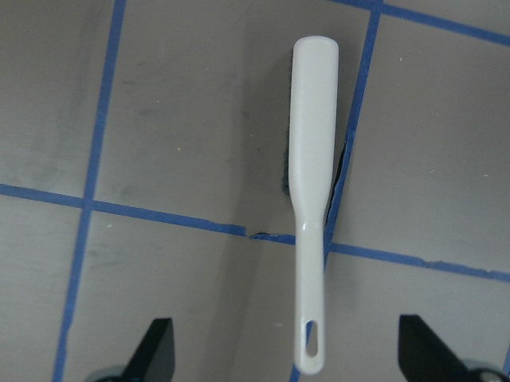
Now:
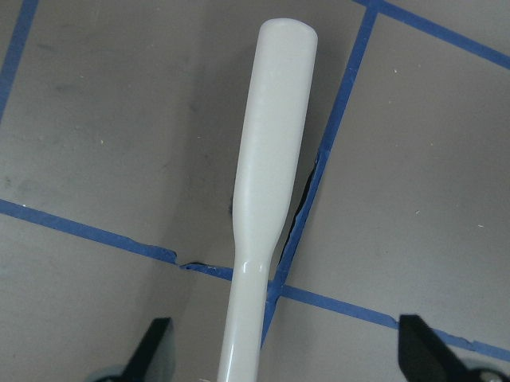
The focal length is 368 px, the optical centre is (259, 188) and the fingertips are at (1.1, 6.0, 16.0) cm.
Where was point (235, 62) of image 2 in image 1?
[271, 73]
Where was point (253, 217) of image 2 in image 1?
[306, 190]
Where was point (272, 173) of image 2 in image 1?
[316, 156]
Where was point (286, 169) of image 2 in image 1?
[326, 151]
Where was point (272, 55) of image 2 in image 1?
[306, 66]
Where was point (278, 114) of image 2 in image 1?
[315, 110]
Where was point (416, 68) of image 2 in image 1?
[417, 55]
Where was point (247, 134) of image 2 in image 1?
[294, 128]
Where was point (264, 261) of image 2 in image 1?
[319, 222]
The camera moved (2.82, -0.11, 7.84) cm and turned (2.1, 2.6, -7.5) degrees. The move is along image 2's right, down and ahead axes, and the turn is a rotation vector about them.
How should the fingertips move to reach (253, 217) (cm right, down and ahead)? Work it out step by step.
In image 1: (306, 190)
Lens distortion: small
Corrected for the turn = (306, 190) rotated by (-2.1, -2.6, 7.5) degrees = (288, 208)
Parallax in x = 288 - 253 = 35 px
Pixels from centre = 288 - 259 = 29 px
Depth = (focal length * move right - pixels from centre * move ahead) / parallax = (368 * 2.82 - 29 * 7.84) / 35 = (1037.76 - 227.36) / 35 = 810.4 / 35 = 23.2 cm
Right of the camera = (x - centre x) * depth / focal length = (253 - 259) * 23.2 / 368 = -0.4 cm
Down from the camera = (y - centre y) * depth / focal length = (217 - 188) * 23.2 / 368 = 1.8 cm
Offset = (right, down, depth) - fingertips = (-0.4, 1.8, 23.2) - (1.1, 6.0, 16.0) = (-1.5, -4.2, 7.2) cm
Is that point where the fingertips would close? no
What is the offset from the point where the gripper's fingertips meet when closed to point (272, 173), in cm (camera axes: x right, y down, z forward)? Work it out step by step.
In image 1: (316, 156)
Lens distortion: small
Corrected for the turn = (316, 156) rotated by (-2.1, -2.6, 7.5) degrees = (302, 176)
Parallax in x = 302 - 272 = 30 px
Pixels from centre = 302 - 259 = 43 px
Depth = (focal length * move right - pixels from centre * move ahead) / parallax = (368 * 2.82 - 43 * 7.84) / 30 = (1037.76 - 337.12) / 30 = 700.64 / 30 = 23.4 cm
Right of the camera = (x - centre x) * depth / focal length = (272 - 259) * 23.4 / 368 = 0.8 cm
Down from the camera = (y - centre y) * depth / focal length = (173 - 188) * 23.4 / 368 = -1.0 cm
Offset = (right, down, depth) - fingertips = (0.8, -1.0, 23.4) - (1.1, 6.0, 16.0) = (-0.3, -7.0, 7.4) cm
Is that point where the fingertips would close? no
